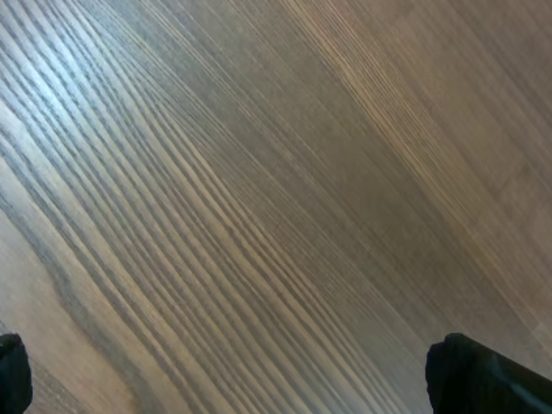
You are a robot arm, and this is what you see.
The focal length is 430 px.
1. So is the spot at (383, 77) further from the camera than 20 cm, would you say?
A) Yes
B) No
A) Yes
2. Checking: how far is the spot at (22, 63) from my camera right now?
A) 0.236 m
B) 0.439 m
A) 0.236 m
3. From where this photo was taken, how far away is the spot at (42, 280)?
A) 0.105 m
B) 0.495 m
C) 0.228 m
C) 0.228 m
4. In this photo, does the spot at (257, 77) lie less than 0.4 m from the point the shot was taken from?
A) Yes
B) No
A) Yes
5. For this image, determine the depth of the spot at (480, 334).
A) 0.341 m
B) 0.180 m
A) 0.341 m
